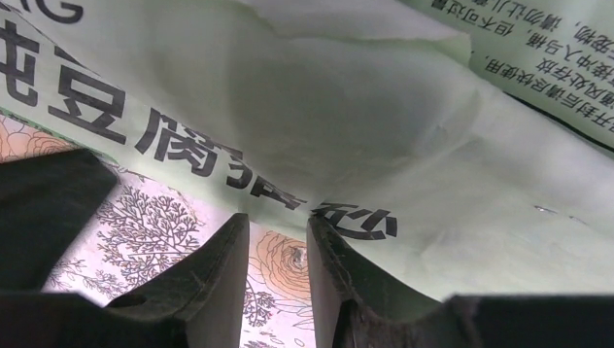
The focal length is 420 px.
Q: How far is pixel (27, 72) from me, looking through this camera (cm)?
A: 12.4
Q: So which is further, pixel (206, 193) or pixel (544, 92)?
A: pixel (206, 193)
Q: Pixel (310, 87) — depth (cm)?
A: 8.9
